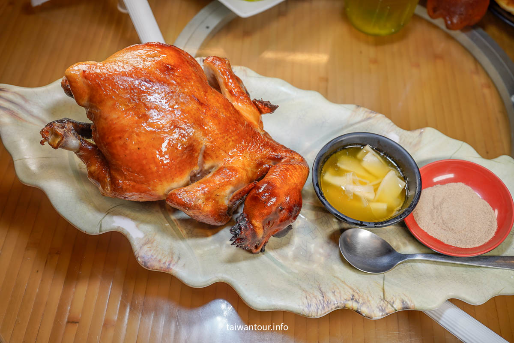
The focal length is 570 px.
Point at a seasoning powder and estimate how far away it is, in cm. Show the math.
Pixel: (455, 215)
Edge pixels: (419, 201), (495, 230)
Apparent span = √((495 − 419)² + (230 − 201)²) = 81 px
True span ≈ 7.7 cm
Depth = focal length × true span ÷ apparent span = 570 × 7.7 ÷ 81 = 54.2 cm
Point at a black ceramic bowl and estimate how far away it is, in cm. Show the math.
Pixel: (388, 151)
Edge pixels: (318, 154), (419, 190)
Apparent span = √((419 − 318)² + (190 − 154)²) = 107 px
True span ≈ 10.3 cm
Depth = focal length × true span ÷ apparent span = 570 × 10.3 ÷ 107 = 54.9 cm
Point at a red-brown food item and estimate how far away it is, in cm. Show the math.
Pixel: (180, 139)
Edge pixels: (64, 77), (300, 205)
Apparent span = √((300 − 64)² + (205 − 77)²) = 268 px
True span ≈ 23.0 cm
Depth = focal length × true span ÷ apparent span = 570 × 23.0 ÷ 268 = 48.9 cm
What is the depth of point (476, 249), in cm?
52.5
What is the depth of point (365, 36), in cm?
72.7
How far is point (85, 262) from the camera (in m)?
0.550
